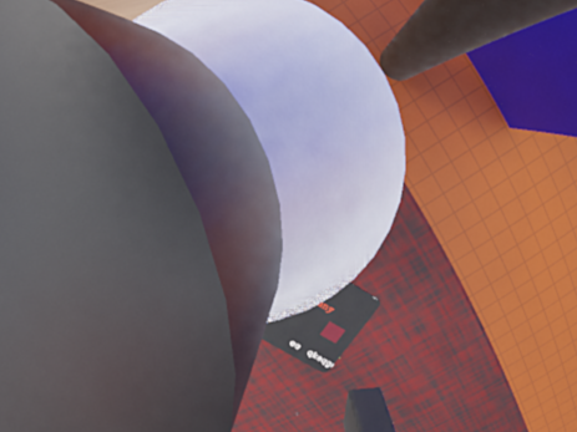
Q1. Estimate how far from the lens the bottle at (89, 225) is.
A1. About 12 mm

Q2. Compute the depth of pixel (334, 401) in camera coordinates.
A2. About 226 mm

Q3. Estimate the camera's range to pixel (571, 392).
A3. About 1074 mm

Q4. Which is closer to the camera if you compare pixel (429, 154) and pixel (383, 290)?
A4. Pixel (383, 290)

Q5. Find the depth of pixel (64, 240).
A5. About 12 mm

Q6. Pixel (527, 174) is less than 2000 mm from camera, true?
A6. Yes

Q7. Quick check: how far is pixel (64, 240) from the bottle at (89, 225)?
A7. About 1 mm

